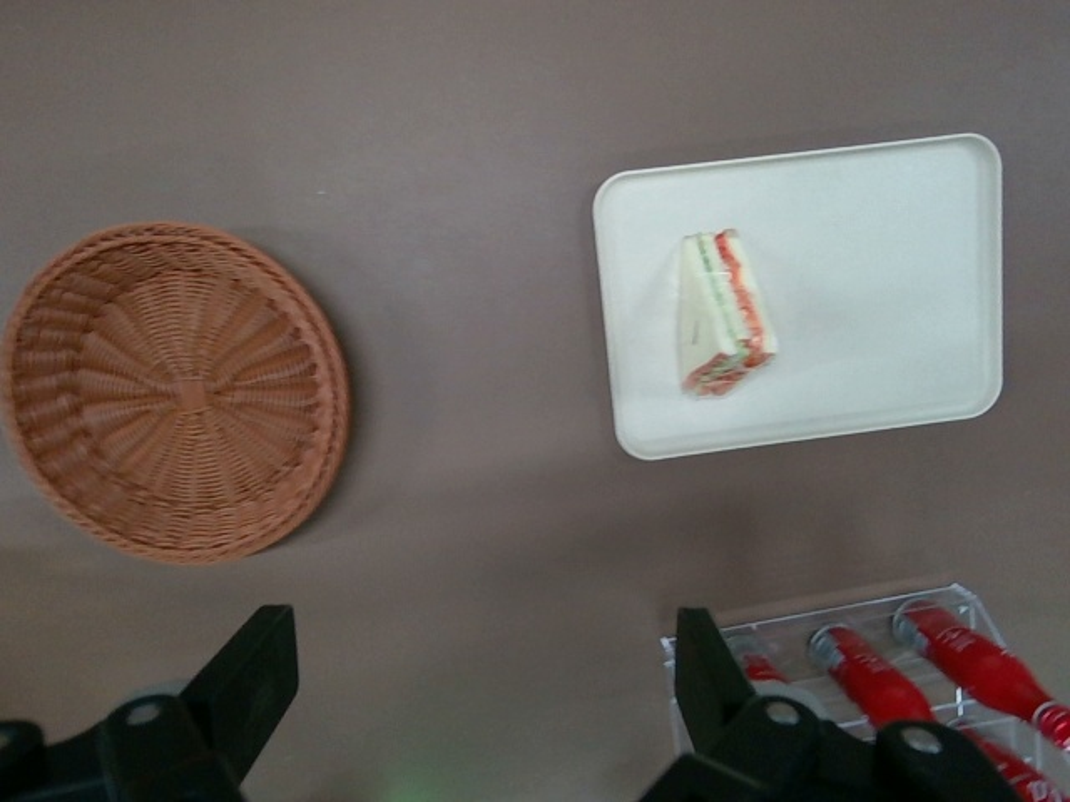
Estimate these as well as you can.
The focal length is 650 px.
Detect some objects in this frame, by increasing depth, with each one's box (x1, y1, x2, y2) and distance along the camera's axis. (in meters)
red bottle: [893, 600, 1070, 750]; 0.535 m
red bottle: [809, 625, 935, 728]; 0.540 m
brown wicker basket: [3, 222, 349, 563]; 0.581 m
white rectangular tray: [594, 134, 1001, 459]; 0.602 m
clear plastic bin: [662, 585, 1070, 790]; 0.654 m

